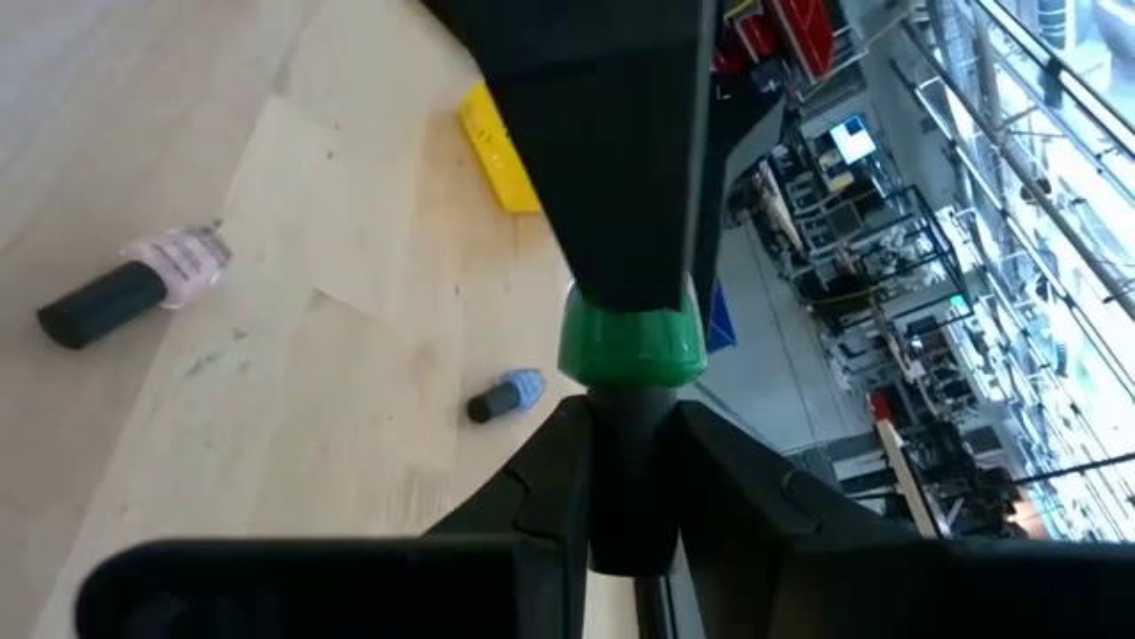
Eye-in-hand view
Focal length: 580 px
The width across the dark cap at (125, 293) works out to 0.015m.
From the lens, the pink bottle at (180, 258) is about 0.195m away.
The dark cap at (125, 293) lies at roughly 0.180m from the camera.
